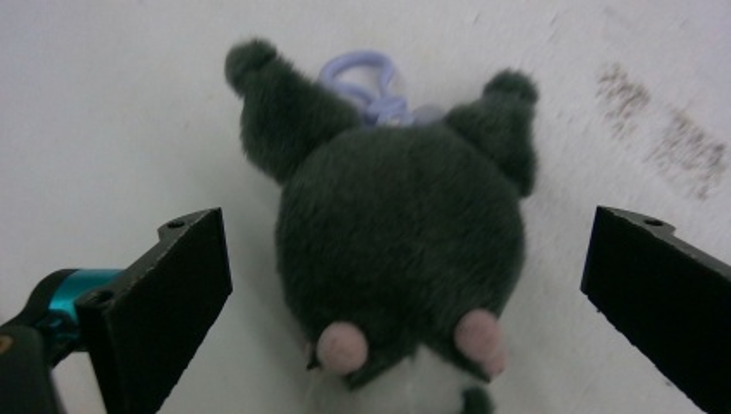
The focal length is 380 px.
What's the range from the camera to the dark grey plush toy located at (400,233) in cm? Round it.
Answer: 9 centimetres
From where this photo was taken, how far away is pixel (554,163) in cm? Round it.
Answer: 13 centimetres
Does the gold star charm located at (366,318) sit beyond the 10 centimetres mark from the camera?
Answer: no gold star charm in view
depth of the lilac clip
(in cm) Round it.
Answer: 14 centimetres
